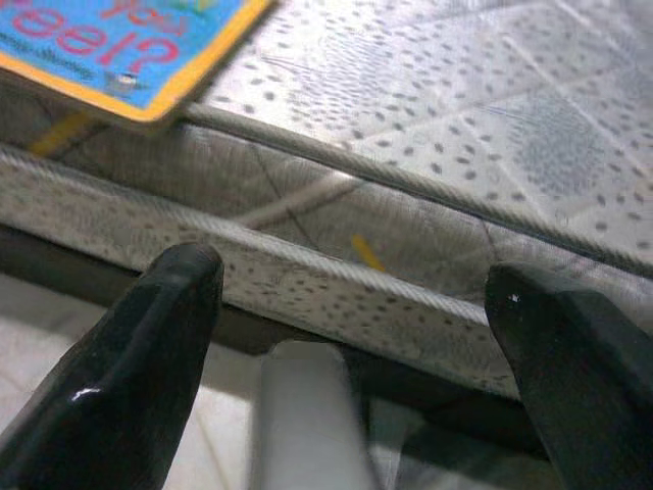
Along the optical axis, the surface at (529, 36) is offset behind the surface at (602, 155) by 63 millimetres.
The depth at the book at pixel (123, 42) is 248 millimetres.
distance from the surface at (602, 155) to the book at pixel (123, 42) is roughly 327 millimetres
A string stretched from the surface at (321, 217) to the surface at (529, 36) would measure 257 millimetres.
The depth of the surface at (297, 263) is 284 millimetres.
The surface at (441, 197) sits 247 millimetres from the camera.
